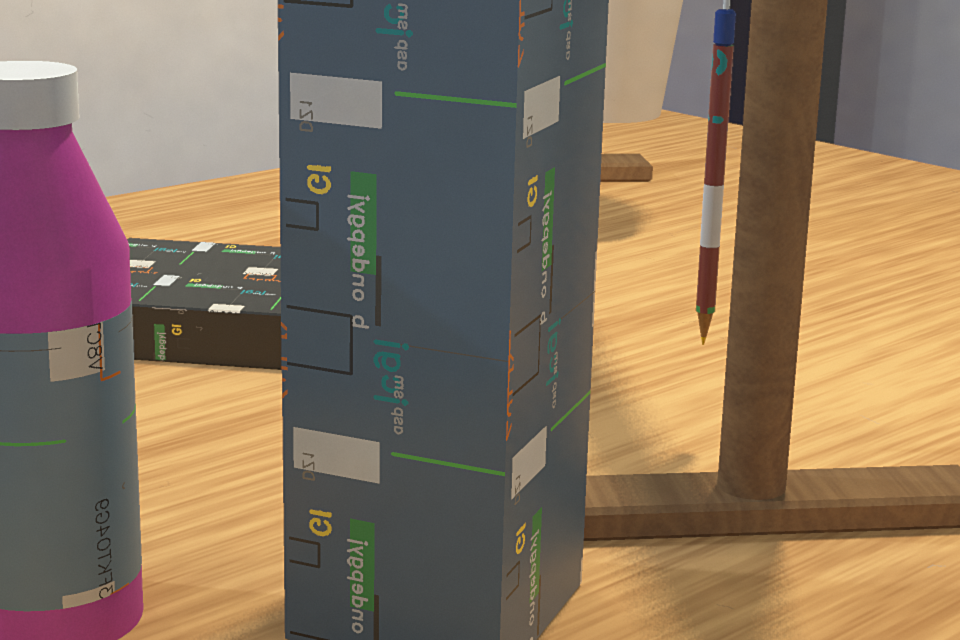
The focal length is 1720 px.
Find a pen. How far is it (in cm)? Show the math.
Location: (715, 167)
Edges: (703, 344), (725, 9)
Size in pixels = √((725 − 703)² + (344 − 9)²) = 336 px
Physical size ≈ 12.2 cm
Distance from the camera = focal length × physical size / size in pixels = 1720 × 12.2 / 336 = 62.5 cm
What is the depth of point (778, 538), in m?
0.568
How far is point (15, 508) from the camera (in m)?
0.466
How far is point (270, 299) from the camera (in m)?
0.725
